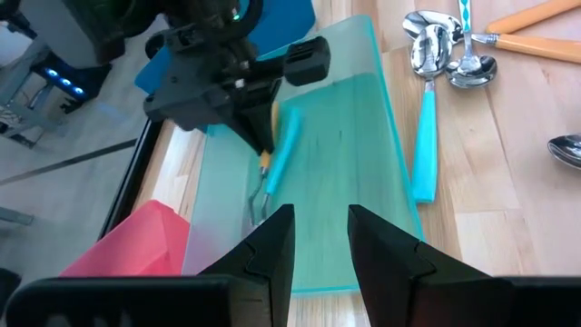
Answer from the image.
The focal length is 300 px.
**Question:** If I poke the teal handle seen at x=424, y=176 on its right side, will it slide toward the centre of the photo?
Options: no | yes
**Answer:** yes

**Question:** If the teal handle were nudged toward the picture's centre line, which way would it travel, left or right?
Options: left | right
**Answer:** left

